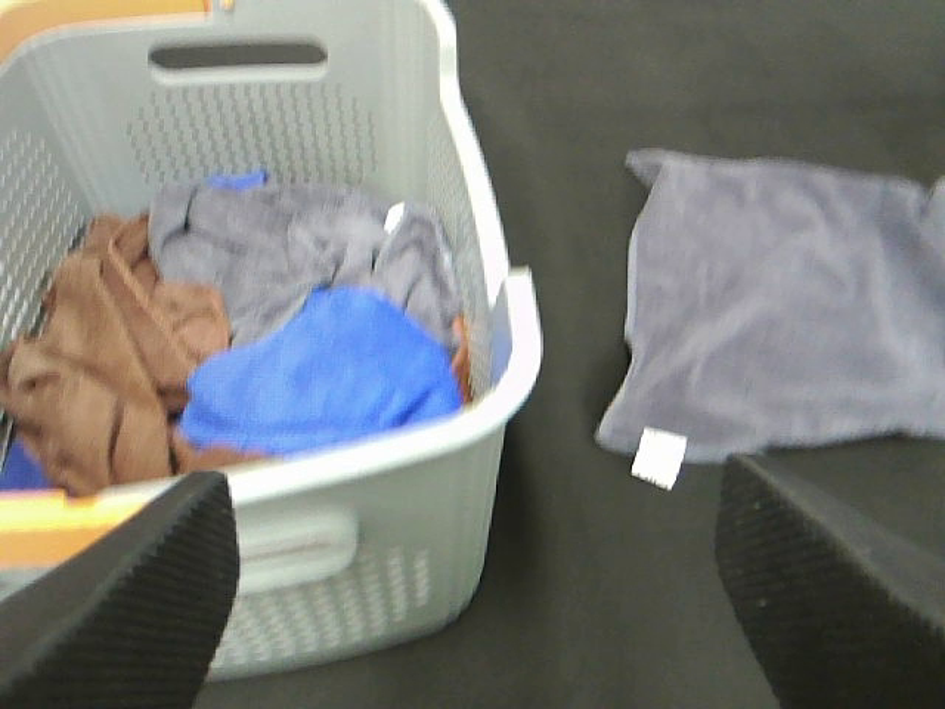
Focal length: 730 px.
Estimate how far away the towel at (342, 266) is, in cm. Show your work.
Physical size ≈ 18.2 cm
Edge pixels: (156, 260), (451, 270)
Size in pixels = √((451 − 156)² + (270 − 260)²) = 295 px
Depth = focal length × physical size / size in pixels = 730 × 18.2 / 295 = 45.0 cm
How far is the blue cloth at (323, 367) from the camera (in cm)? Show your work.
Physical size ≈ 13.9 cm
Edge pixels: (190, 403), (432, 339)
Size in pixels = √((432 − 190)² + (403 − 339)²) = 250 px
Depth = focal length × physical size / size in pixels = 730 × 13.9 / 250 = 40.6 cm
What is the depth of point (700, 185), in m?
0.630
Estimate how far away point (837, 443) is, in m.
0.453
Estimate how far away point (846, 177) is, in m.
0.642
